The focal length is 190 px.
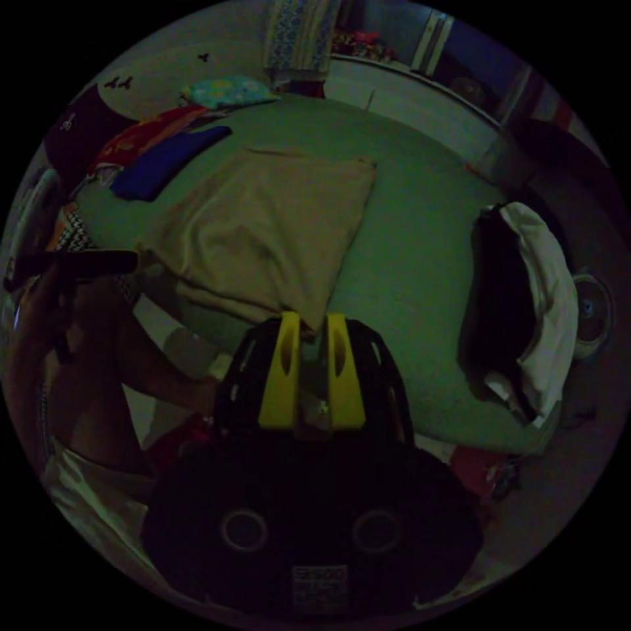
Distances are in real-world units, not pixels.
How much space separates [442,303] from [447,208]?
29.4cm

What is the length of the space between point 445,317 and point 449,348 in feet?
0.168

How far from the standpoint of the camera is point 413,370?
9.94 inches

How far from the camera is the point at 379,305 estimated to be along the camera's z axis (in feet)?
0.887

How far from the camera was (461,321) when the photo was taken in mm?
267

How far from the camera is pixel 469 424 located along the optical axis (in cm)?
24.2

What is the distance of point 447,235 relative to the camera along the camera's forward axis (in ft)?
1.042

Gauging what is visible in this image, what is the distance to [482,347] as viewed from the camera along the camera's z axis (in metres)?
0.199

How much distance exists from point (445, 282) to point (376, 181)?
0.923 ft

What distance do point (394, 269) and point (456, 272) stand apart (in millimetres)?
141

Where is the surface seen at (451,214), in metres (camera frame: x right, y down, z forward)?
(0.337, -0.268, 0.344)

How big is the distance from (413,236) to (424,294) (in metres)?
0.122

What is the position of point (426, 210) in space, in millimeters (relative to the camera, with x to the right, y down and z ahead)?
(248, -252, 334)

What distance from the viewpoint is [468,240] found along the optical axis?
1.050 feet

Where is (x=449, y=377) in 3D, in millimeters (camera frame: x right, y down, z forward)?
(218, 92, 252)

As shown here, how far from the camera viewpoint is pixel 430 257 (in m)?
0.296

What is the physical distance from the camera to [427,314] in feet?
0.886
